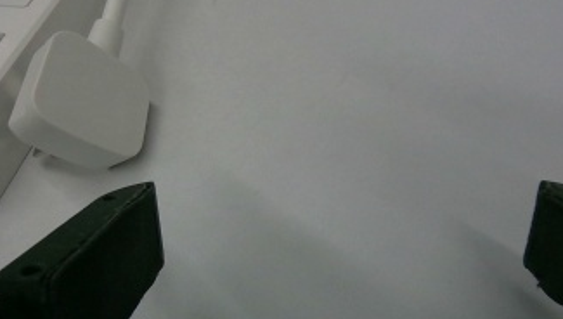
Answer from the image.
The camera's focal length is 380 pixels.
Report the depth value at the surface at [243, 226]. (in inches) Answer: Approximately 4.7 in
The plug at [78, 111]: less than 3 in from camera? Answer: Nope
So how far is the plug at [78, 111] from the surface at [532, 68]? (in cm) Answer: Approximately 15.9 cm
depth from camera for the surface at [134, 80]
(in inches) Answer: Approximately 5.5 in
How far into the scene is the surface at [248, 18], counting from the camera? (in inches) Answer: Approximately 6.8 in
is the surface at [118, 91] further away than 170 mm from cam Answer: Nope
